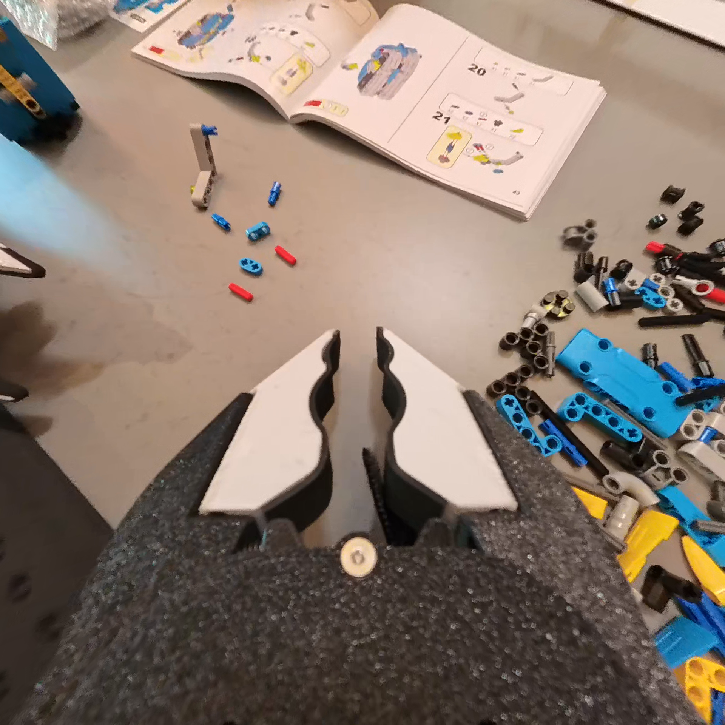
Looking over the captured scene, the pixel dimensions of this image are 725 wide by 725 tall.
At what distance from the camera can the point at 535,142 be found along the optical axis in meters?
0.201

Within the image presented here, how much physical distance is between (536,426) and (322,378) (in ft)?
0.371

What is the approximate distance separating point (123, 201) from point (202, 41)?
0.552ft

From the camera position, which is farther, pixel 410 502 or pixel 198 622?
pixel 410 502

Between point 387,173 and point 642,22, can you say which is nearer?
point 387,173

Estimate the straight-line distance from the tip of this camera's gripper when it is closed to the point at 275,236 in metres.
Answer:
0.098

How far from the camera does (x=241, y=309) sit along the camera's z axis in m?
0.183

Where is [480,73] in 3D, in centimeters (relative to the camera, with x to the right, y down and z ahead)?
(8.5, -20.9, 22.0)

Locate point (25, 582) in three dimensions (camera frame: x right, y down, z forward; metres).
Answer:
(-0.139, 0.091, 0.126)

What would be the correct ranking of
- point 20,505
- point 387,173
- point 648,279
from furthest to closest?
point 387,173
point 648,279
point 20,505

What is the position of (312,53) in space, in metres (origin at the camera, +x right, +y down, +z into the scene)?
(-0.038, -0.233, 0.229)

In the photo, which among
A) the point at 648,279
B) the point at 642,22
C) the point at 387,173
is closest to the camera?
the point at 648,279

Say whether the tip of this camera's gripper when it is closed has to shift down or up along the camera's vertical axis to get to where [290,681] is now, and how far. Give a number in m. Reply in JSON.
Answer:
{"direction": "down", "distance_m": 0.056}

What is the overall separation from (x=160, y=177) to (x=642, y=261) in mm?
319

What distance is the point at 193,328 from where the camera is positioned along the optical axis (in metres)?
0.181

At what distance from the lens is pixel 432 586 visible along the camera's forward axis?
0.157ft

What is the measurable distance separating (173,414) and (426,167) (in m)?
0.216

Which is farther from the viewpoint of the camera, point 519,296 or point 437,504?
point 519,296

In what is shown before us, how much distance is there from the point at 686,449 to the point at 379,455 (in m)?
0.137

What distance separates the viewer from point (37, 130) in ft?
0.778

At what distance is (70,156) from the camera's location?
0.234 metres

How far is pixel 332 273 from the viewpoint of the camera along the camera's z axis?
186mm

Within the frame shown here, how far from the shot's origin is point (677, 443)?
14.2 cm

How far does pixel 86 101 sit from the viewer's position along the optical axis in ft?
0.832

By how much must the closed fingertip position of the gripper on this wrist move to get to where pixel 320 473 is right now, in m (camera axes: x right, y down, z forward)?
(-0.009, 0.041, -0.082)

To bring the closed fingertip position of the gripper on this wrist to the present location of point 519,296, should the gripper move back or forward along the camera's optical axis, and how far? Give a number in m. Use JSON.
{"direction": "forward", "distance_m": 0.019}

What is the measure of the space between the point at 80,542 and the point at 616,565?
193 mm
